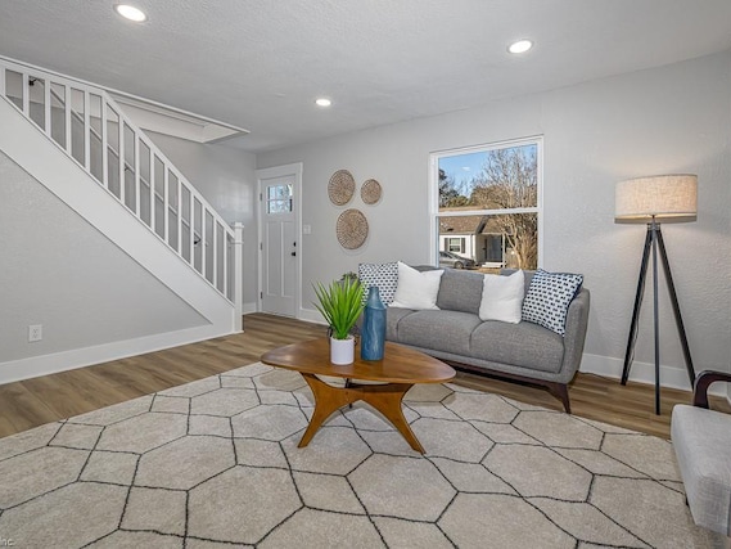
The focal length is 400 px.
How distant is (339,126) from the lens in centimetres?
462

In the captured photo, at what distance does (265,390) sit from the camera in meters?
2.87

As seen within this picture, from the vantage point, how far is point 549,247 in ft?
11.4

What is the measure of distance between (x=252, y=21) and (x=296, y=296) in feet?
12.1

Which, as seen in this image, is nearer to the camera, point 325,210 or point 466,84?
point 466,84

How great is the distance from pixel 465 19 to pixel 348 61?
0.93 metres

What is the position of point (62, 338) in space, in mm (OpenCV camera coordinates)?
(-2499, 530, 3350)

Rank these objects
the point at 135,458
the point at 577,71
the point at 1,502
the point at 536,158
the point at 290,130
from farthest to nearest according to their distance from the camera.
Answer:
the point at 290,130
the point at 536,158
the point at 577,71
the point at 135,458
the point at 1,502

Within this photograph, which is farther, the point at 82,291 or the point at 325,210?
the point at 325,210

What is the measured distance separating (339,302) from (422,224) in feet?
8.09

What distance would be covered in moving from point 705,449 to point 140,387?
3.23 m

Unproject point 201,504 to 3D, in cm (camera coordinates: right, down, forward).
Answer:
(-66, 93, 162)

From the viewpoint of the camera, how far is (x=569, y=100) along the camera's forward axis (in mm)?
3320

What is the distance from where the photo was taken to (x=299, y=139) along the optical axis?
5.19 metres

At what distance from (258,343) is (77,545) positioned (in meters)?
2.81

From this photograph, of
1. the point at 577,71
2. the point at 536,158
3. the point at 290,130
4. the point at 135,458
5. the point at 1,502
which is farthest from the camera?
the point at 290,130

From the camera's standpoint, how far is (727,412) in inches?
98.8

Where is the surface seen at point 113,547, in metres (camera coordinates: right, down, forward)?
(-0.87, 0.94, 1.40)

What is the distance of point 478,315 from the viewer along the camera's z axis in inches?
129

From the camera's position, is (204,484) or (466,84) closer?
(204,484)

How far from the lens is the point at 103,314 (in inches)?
141

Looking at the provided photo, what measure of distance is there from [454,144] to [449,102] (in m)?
0.43

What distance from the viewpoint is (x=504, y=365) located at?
2759 millimetres
